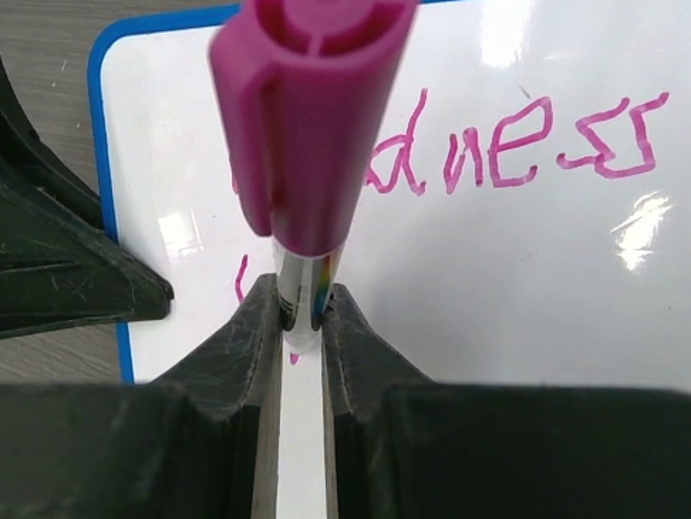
range the pink-capped marker at (319, 74) to the board at (568, 316) (millimeters): 135
the surface at (603, 366) / the surface at (610, 87) distance (millimeters): 75
the surface at (40, 208)–the surface at (174, 162) distance (millimeters): 48
the surface at (104, 366) camera depth (millimeters): 308
